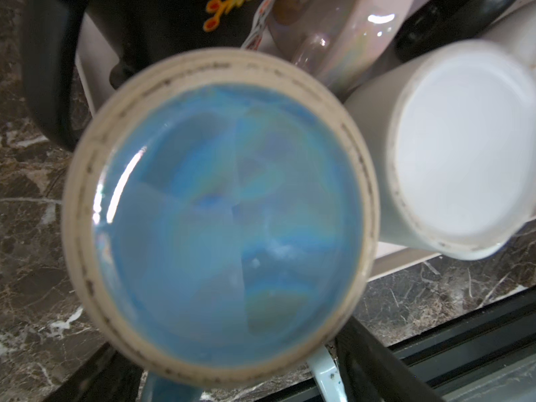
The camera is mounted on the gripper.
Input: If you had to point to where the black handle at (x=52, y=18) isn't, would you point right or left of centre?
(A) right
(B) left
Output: A
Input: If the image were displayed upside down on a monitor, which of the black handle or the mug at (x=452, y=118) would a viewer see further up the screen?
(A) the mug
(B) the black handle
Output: A
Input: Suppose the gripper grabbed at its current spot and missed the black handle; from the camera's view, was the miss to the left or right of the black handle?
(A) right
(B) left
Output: A
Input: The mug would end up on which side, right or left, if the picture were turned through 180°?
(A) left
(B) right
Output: A
